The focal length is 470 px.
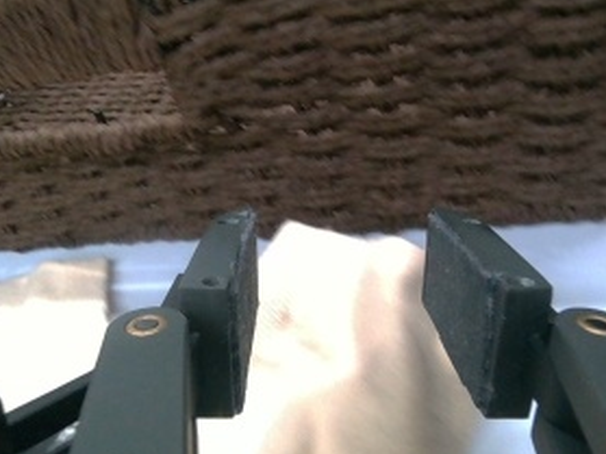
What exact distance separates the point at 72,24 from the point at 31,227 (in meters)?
0.12

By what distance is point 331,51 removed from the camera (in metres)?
0.14

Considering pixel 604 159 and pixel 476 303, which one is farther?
pixel 604 159

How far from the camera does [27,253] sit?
0.751 feet

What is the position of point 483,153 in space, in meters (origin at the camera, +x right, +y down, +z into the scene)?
(0.061, -0.025, 0.160)

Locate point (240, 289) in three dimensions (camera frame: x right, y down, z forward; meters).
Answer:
(-0.010, 0.010, 0.079)

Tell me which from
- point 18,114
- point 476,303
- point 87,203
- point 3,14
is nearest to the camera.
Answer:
point 476,303

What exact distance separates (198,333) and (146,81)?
0.31 m

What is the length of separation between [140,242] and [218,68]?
0.10 metres

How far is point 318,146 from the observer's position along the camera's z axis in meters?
0.17

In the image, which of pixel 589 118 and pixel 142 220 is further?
pixel 142 220

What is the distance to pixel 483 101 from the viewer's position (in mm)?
146

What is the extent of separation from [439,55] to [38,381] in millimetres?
178

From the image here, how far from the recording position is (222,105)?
15.7 cm

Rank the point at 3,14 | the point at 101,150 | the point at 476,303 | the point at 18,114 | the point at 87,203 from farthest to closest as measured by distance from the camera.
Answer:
the point at 18,114, the point at 87,203, the point at 101,150, the point at 3,14, the point at 476,303

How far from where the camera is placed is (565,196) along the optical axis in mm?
167

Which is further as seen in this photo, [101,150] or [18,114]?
[18,114]

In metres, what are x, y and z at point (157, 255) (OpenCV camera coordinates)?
(-0.065, 0.013, 0.210)

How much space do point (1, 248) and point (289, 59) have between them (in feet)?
0.59

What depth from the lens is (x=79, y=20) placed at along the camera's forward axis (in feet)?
0.45

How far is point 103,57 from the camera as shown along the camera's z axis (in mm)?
144

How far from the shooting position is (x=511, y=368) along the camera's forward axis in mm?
72
